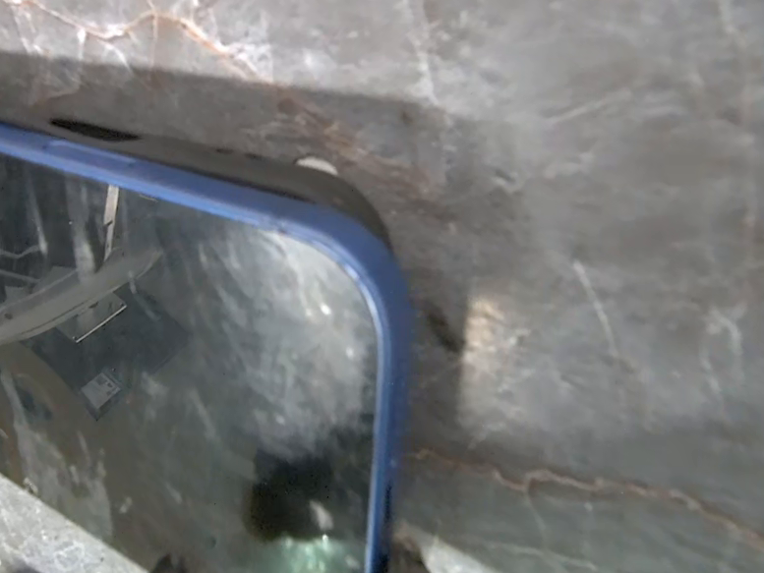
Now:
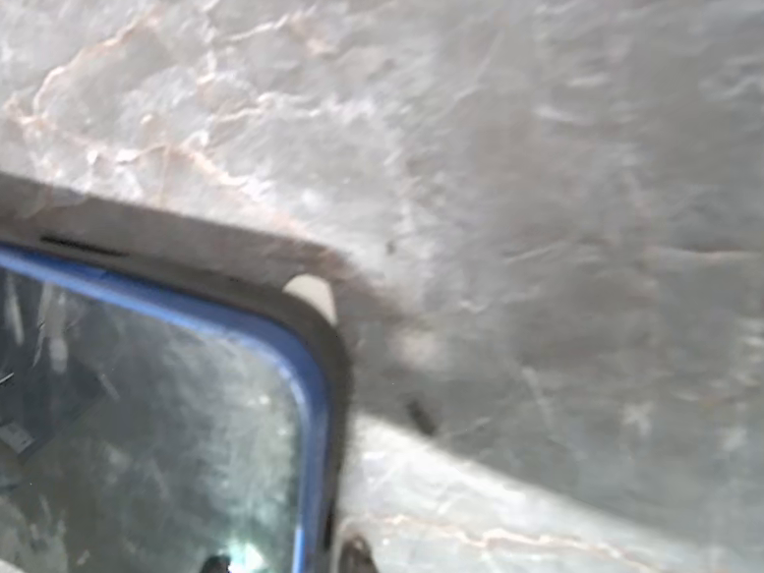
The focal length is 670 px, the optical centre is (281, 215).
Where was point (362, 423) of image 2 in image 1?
hidden
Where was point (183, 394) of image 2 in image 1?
moved
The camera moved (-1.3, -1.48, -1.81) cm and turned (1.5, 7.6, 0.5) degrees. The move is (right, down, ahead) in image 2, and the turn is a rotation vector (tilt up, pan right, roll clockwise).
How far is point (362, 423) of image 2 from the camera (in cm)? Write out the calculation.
In image 1: hidden, so can't triangulate
Estimated depth ≈ 11.8 cm
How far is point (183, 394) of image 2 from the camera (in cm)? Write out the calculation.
In image 1: it moved, so can't triangulate
Estimated depth ≈ 11.2 cm
